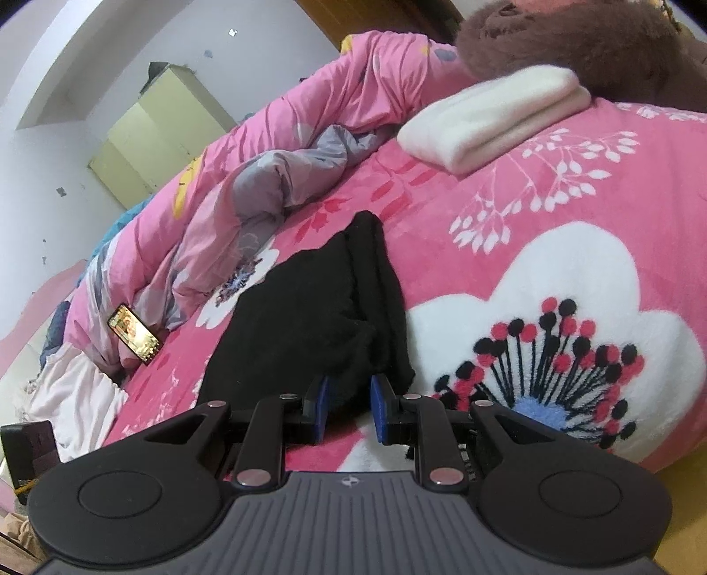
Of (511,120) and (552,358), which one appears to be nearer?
(552,358)

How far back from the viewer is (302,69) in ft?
6.642

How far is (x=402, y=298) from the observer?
240 mm

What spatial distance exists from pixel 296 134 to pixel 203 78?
7.296 feet

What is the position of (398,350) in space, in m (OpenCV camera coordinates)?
(0.029, 0.029, 0.194)

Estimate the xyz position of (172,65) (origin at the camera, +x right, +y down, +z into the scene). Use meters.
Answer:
(-1.272, -1.694, 1.634)

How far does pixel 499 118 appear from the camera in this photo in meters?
0.288

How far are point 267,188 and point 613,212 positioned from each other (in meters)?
0.556

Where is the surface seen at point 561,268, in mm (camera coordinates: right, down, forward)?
(120, -19, 159)

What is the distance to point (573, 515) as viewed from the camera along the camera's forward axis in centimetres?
3.9

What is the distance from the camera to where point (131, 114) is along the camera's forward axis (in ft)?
5.466

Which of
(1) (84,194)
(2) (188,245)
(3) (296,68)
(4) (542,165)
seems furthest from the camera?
(3) (296,68)

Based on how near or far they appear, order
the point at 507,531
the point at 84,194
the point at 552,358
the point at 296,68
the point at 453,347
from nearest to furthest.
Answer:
1. the point at 507,531
2. the point at 552,358
3. the point at 453,347
4. the point at 84,194
5. the point at 296,68

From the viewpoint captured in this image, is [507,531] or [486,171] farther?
[486,171]

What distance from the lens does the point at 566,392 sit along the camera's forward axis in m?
0.127

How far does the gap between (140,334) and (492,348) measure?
2.509ft

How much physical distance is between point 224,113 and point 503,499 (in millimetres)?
2715

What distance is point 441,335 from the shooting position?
0.190 m

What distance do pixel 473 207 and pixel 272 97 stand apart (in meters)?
2.504

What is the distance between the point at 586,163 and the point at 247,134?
26.32 inches

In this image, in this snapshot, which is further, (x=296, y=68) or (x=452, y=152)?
(x=296, y=68)

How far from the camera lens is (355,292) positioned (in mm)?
265

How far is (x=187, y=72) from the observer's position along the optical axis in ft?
5.949
